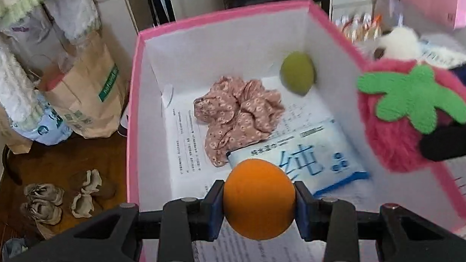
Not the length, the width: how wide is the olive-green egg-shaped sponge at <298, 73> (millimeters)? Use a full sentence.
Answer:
From the image, the width of the olive-green egg-shaped sponge at <298, 73> is estimated at 47 mm.
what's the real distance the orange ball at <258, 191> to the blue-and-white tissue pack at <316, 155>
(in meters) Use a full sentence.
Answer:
Measured point to point, the orange ball at <258, 191> and the blue-and-white tissue pack at <316, 155> are 0.160 m apart.
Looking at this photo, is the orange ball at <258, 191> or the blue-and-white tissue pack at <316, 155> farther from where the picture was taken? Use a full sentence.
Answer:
Comparing the orange ball at <258, 191> with the blue-and-white tissue pack at <316, 155>, the object at greater depth is the blue-and-white tissue pack.
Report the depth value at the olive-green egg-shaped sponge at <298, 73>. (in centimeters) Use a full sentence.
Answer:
From the viewpoint of this photo, the olive-green egg-shaped sponge at <298, 73> is 34.6 cm away.
